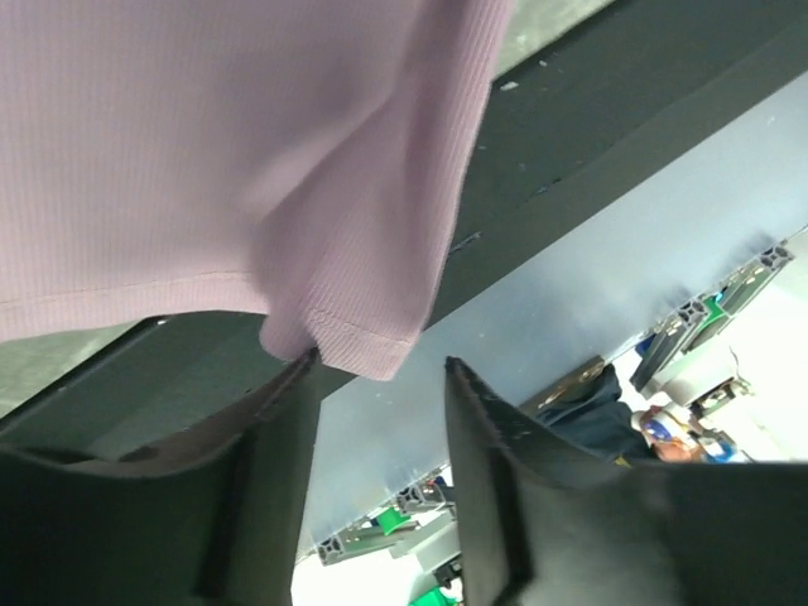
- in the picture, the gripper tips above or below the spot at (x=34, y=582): above
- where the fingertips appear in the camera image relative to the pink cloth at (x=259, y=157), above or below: below
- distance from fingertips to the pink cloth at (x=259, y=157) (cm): 7
